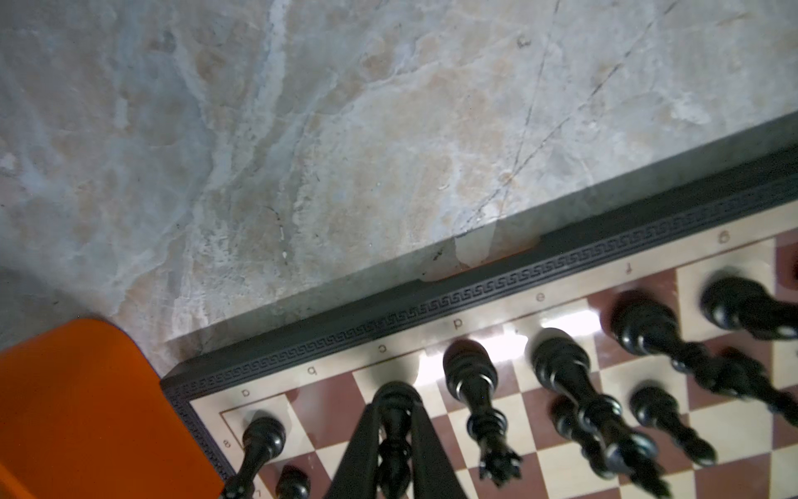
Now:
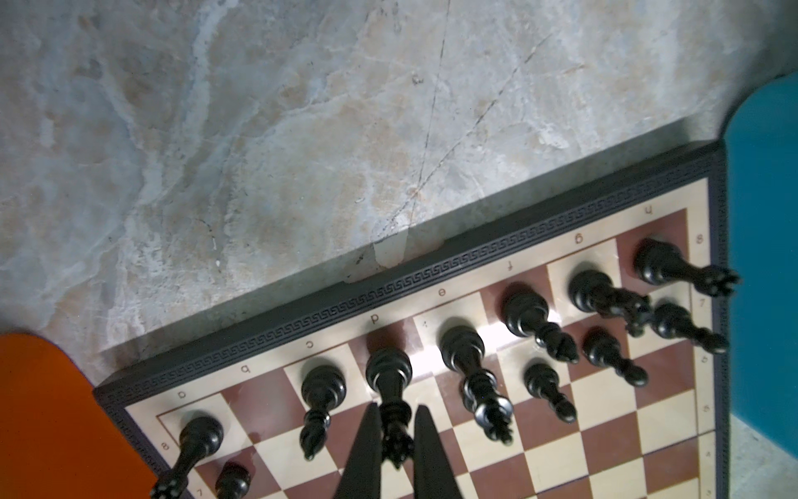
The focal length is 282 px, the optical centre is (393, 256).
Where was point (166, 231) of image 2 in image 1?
[233, 219]
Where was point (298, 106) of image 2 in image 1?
[381, 77]
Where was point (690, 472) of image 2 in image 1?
out of view
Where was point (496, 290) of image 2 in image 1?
[608, 297]
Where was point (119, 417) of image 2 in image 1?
[183, 411]
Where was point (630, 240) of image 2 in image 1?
[793, 241]
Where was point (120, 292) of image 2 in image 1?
[186, 281]
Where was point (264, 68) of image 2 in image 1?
[345, 34]
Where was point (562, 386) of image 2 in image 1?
[681, 416]
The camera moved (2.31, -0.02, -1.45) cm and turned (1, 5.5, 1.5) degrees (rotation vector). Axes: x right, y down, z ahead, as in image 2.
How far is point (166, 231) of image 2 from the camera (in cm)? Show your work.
In image 1: (233, 219)
Lens distortion: small
Without the rotation = (233, 219) rotated by (-1, -5.5, -1.5) degrees = (194, 227)
Parallax in x = 194 − 166 = 28 px
Pixels from centre = 194 − 393 = -199 px
Depth = (focal length × move right − pixels from centre × move ahead) / parallax = (282 × 2.31 − (-199) × (-1.45)) / 28 = (651.42 − 288.55) / 28 = 362.87 / 28 = 13.0 cm
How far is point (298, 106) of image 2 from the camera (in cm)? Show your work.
In image 1: (381, 77)
Lens distortion: small, but non-square pixels can throw off triangulation
Depth by eye ≈ 11.3 cm
